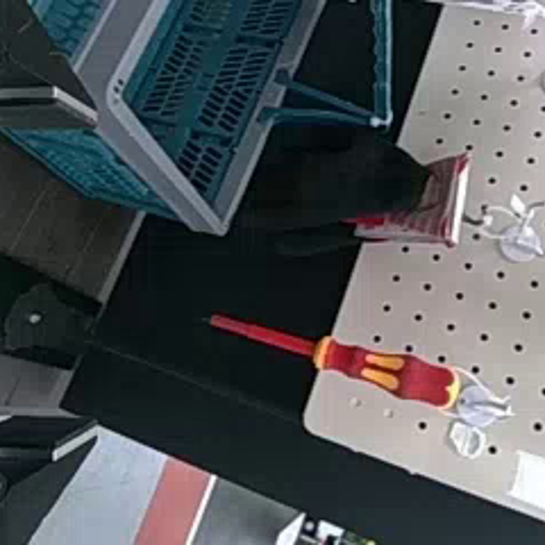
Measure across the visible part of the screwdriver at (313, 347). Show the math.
Actual size ≈ 18.8 cm
Endpoints: (213, 316), (458, 393)
Apparent size = √((458 − 213)² + (393 − 316)²) = 257 px
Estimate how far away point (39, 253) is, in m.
0.45
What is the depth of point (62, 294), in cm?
48.2
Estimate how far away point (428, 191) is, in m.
0.40
